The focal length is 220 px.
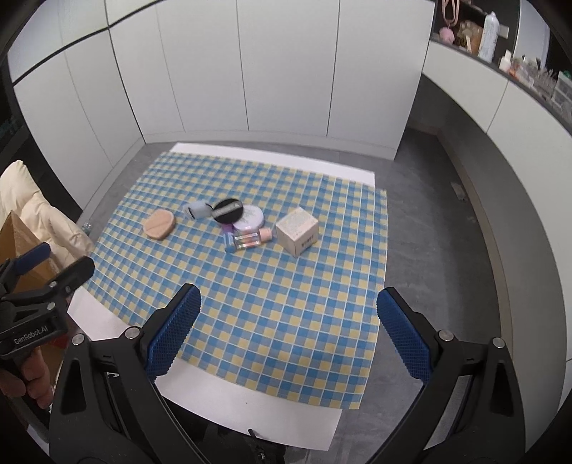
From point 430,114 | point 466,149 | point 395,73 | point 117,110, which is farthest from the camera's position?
point 430,114

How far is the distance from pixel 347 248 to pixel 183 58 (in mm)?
1265

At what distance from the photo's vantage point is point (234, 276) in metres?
0.331

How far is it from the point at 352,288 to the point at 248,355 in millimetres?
183

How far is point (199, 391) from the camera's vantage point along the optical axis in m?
0.224

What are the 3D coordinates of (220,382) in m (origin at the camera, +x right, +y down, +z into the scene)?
(-0.091, 0.218, 0.235)

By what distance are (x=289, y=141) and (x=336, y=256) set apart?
106.9cm

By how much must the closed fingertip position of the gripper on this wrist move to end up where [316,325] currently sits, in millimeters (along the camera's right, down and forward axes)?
(41, 106, 158)

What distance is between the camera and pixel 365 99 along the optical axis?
0.953 m

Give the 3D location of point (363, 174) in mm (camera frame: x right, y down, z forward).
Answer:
(173, -113, 467)

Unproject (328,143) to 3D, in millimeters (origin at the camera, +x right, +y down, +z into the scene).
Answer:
(246, -480, 1231)

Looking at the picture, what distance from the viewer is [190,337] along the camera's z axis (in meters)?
0.271

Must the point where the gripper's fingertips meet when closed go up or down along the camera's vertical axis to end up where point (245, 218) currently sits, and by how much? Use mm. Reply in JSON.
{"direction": "up", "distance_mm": 46}

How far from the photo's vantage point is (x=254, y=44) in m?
0.791

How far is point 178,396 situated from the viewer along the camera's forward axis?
0.215m

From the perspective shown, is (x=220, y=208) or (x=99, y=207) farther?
(x=99, y=207)

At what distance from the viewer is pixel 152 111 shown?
115.1cm

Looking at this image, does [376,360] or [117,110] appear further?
[117,110]

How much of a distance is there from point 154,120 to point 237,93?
685 millimetres

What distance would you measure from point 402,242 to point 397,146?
0.616 meters

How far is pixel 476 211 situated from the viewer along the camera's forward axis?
38.80 inches

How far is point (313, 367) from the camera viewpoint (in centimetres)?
25.1

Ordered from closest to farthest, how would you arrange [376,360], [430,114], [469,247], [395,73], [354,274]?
[354,274], [376,360], [395,73], [469,247], [430,114]

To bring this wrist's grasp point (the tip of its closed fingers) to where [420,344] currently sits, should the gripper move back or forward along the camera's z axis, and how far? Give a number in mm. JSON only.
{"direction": "back", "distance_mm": 68}

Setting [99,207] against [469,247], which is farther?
[99,207]

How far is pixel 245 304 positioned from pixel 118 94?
5.232ft

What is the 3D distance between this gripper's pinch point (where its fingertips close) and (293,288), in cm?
20.0
